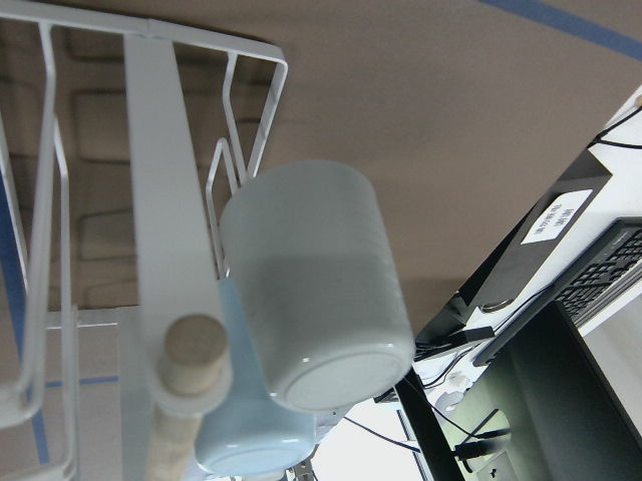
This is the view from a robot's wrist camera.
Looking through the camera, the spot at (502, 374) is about 0.601 metres away.
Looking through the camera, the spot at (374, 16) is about 0.236 metres away.
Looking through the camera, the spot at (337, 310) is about 0.157 metres away.
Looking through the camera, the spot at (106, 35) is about 0.205 metres away.
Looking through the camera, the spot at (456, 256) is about 0.440 metres away.
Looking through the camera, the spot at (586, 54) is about 0.294 metres away.
